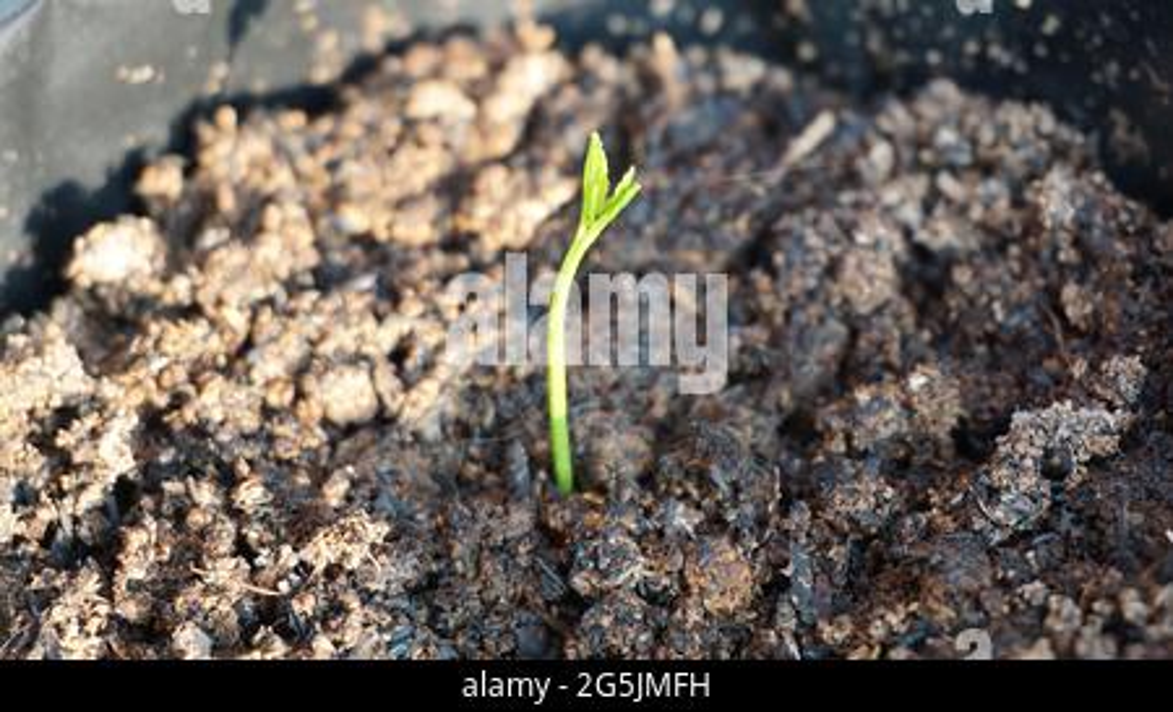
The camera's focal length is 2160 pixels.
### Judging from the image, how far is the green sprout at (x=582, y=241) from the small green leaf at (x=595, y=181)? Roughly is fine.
1 cm

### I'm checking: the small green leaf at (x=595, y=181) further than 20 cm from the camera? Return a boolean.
True

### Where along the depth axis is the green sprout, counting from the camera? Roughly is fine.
31 cm

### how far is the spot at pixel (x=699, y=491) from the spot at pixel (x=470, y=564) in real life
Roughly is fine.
4 cm

